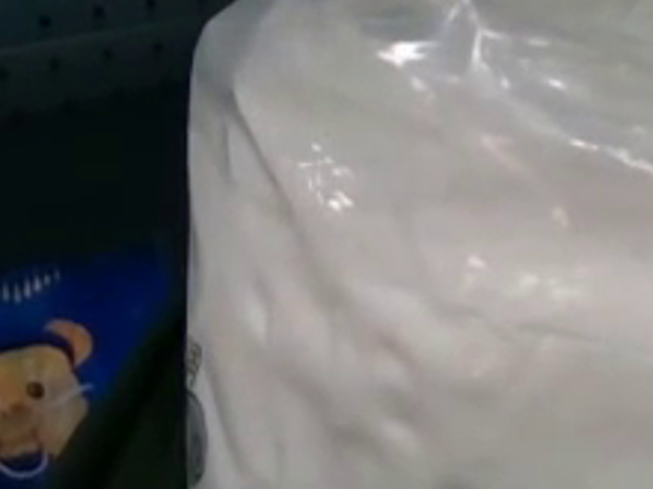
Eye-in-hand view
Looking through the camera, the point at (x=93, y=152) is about 494 millimeters away.
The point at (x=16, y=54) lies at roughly 492 millimeters from the camera.
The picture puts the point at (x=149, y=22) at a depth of 499 millimeters.
